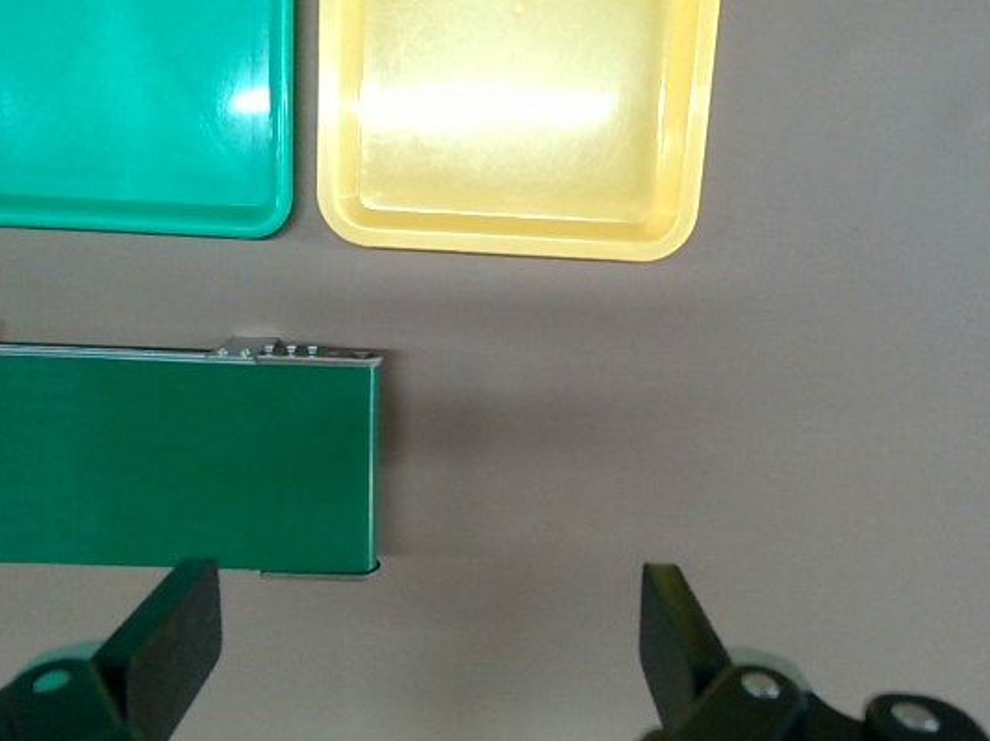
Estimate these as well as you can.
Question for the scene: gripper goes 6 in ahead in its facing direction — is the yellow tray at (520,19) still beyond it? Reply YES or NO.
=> YES
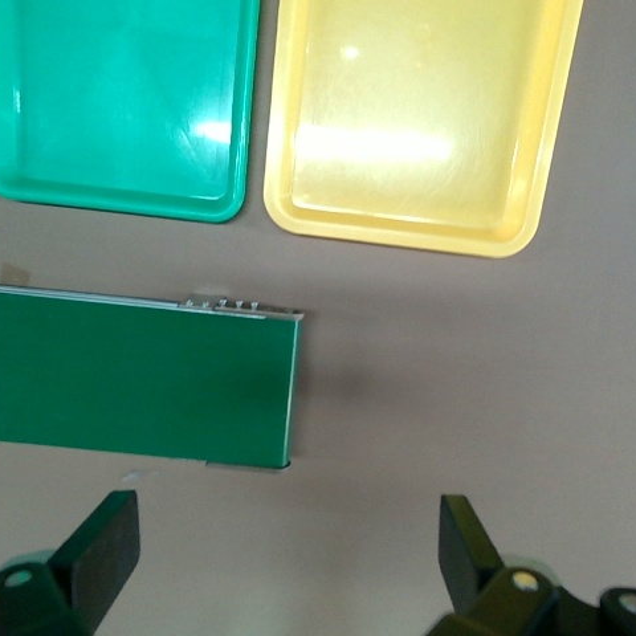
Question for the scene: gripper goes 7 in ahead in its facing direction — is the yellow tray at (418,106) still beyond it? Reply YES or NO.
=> YES
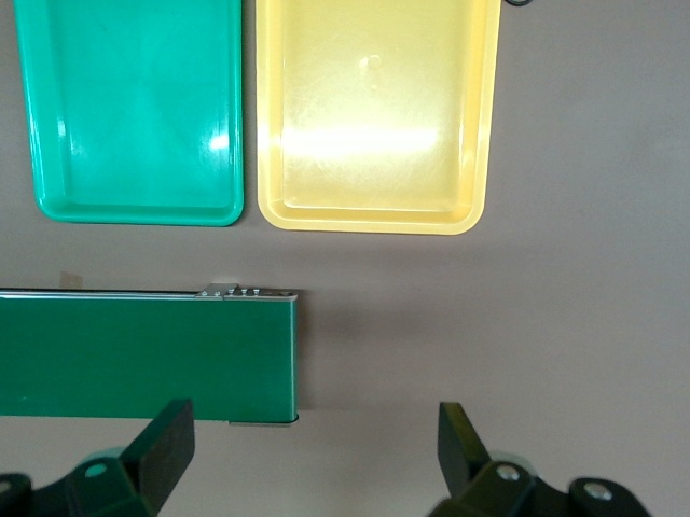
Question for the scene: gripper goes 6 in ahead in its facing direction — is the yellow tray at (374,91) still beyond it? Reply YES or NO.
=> YES
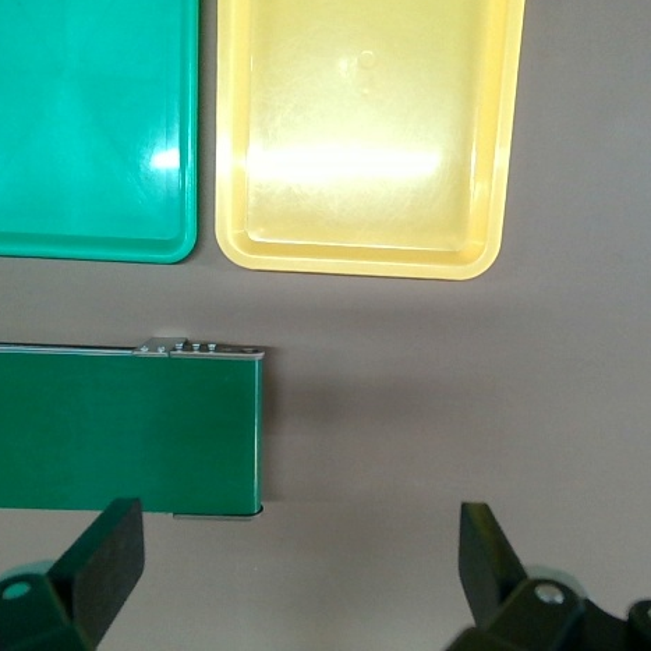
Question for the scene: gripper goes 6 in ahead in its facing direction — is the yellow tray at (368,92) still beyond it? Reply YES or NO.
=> YES
